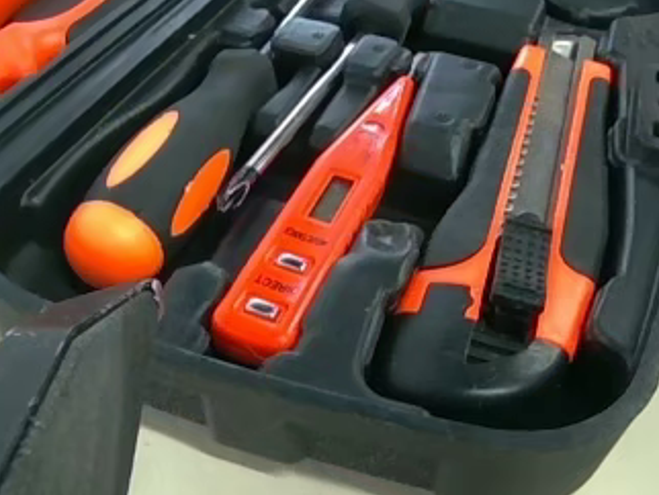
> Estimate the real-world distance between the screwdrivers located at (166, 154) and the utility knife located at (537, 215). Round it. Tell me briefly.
It's about 8 cm.
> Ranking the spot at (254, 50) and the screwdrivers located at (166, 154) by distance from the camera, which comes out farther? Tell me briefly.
It's the spot at (254, 50).
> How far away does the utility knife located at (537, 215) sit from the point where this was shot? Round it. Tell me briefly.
I'd estimate 18 cm.
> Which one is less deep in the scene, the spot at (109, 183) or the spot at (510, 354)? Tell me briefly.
The spot at (510, 354) is nearer the lens.
